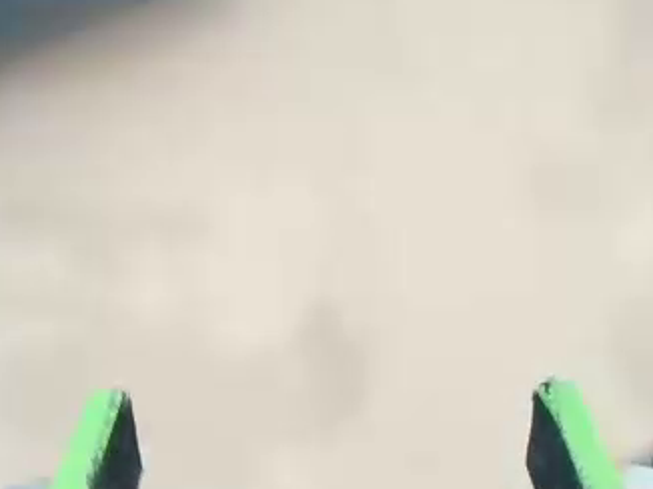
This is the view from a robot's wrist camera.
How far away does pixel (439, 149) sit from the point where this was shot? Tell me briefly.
Pixel (439, 149) appears at a camera distance of 32 centimetres.
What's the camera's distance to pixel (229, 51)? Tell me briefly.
Relative to the camera, pixel (229, 51) sits at a depth of 31 centimetres.
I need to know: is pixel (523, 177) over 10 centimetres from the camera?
yep
